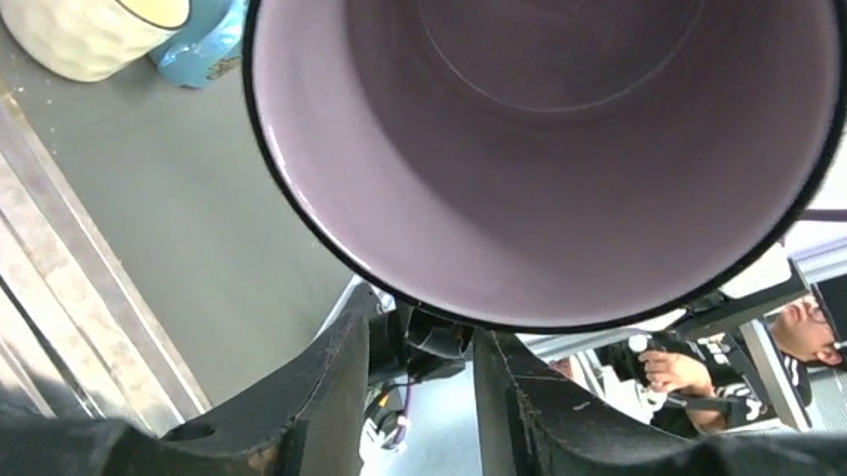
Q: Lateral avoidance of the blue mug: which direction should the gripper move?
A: right
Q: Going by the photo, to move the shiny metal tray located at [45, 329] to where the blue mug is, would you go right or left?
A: right
